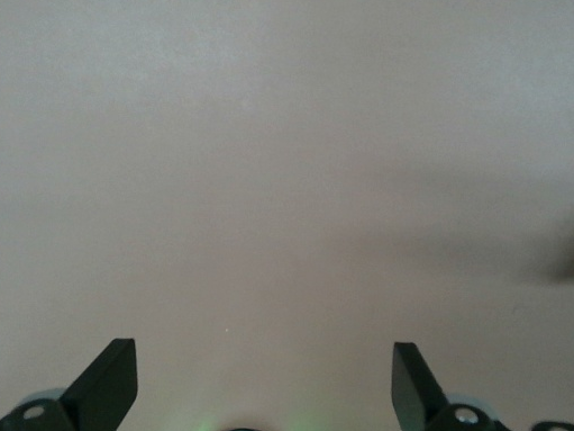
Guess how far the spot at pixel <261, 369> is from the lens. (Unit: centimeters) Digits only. 68.7
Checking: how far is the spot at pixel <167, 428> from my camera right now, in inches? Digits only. 28.6
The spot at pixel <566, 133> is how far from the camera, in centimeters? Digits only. 57.0
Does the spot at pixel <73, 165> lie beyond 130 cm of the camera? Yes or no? no
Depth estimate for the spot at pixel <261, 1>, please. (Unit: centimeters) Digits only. 55.7
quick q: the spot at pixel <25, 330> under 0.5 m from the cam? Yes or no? no
